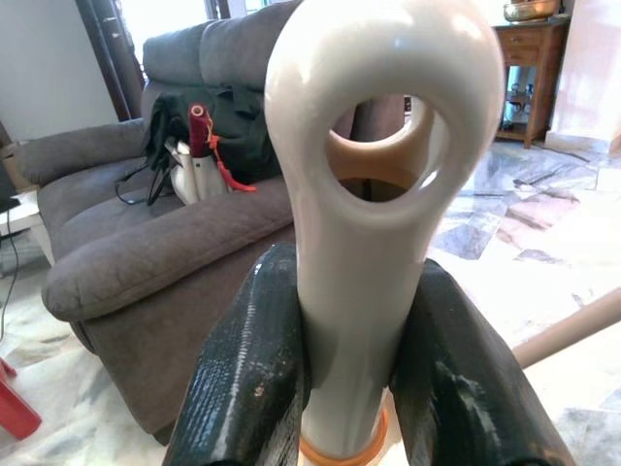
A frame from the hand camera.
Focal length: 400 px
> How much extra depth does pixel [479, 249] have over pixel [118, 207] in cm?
30.1cm
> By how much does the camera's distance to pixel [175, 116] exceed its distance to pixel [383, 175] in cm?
94.5cm
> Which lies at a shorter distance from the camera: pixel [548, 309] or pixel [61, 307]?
pixel [61, 307]
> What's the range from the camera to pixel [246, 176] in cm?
91.9cm
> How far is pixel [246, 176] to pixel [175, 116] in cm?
27.5cm
